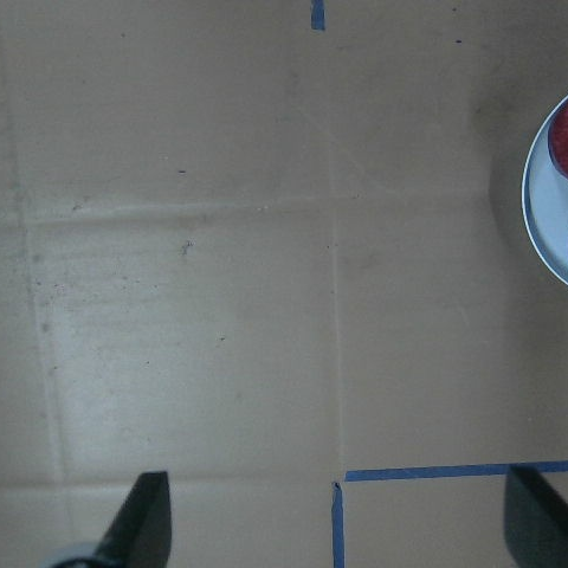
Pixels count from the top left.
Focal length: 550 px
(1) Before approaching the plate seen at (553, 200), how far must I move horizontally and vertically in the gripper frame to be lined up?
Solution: Move 19.2 centimeters to the right and 9.6 centimeters up.
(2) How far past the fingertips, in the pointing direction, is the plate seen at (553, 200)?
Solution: 29.0 centimeters.
